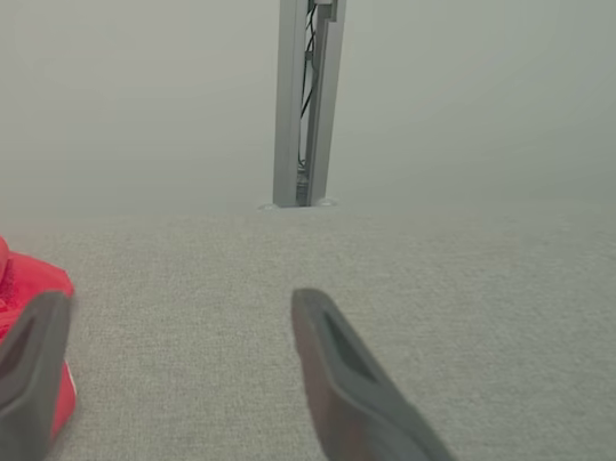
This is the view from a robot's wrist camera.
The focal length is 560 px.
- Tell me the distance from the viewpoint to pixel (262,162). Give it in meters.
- 0.738 m
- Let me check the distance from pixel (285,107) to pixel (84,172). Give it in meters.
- 0.272 m
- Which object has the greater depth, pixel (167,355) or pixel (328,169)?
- pixel (328,169)
